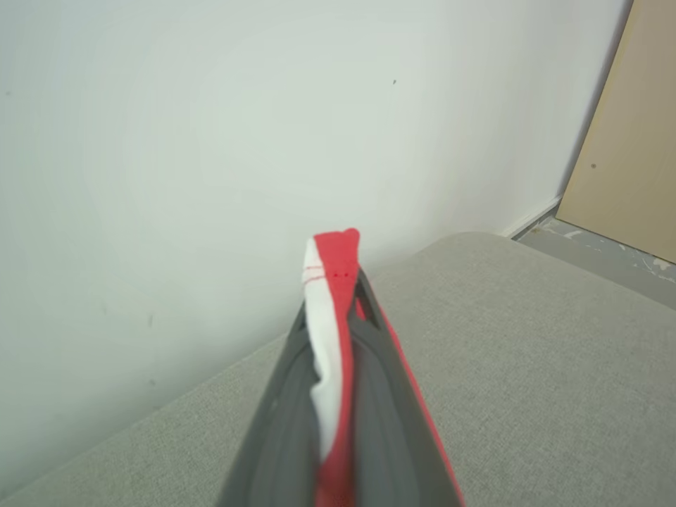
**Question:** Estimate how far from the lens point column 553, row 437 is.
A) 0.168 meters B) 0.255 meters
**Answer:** B)

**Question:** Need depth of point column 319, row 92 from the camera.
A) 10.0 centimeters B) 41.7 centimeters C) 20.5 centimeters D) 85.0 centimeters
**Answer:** B)

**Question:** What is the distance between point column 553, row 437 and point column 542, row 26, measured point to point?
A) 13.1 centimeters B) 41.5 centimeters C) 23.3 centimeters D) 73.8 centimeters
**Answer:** D)

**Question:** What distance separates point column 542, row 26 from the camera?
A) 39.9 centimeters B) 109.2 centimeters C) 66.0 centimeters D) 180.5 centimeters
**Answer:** C)

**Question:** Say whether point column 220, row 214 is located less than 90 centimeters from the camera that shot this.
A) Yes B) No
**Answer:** A)

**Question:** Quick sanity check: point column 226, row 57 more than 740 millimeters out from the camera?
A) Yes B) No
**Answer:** B)

